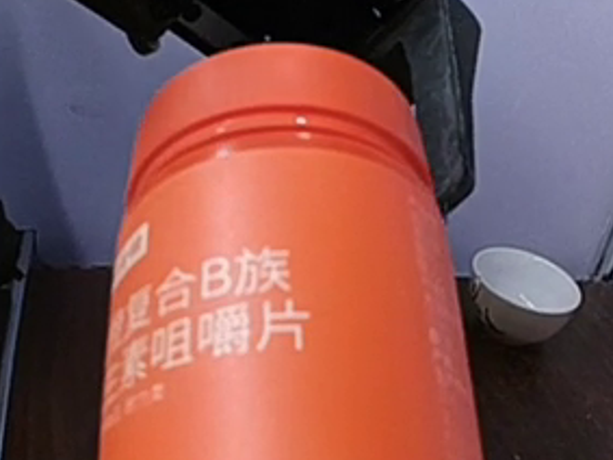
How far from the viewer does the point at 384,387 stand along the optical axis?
0.255 ft

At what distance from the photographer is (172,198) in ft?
0.314

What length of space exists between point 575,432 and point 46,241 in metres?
0.568

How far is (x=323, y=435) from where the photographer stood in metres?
0.073

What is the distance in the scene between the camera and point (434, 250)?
97 millimetres

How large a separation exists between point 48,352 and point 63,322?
0.045 meters

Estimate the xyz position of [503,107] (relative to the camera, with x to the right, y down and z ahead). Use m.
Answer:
(0.221, -0.140, 0.803)

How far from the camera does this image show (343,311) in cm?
8.2

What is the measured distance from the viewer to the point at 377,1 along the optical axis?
20.0 cm

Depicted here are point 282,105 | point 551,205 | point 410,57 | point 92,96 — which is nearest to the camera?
point 282,105

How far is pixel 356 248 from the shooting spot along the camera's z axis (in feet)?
0.286

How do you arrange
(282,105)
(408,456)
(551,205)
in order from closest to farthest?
1. (408,456)
2. (282,105)
3. (551,205)

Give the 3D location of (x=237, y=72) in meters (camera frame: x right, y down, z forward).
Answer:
(-0.010, -0.023, 0.104)

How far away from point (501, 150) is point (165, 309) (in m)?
0.789

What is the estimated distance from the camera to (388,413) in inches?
2.99

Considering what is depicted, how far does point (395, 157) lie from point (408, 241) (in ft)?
0.047

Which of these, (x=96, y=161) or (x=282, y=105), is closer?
(x=282, y=105)

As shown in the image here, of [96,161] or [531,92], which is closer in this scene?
[96,161]

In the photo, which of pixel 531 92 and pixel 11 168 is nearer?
pixel 11 168

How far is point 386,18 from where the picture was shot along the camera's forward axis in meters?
0.204

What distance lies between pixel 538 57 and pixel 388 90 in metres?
0.737

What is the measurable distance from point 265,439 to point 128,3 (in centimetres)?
14.5

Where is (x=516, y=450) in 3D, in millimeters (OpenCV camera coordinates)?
(180, 184, 588)
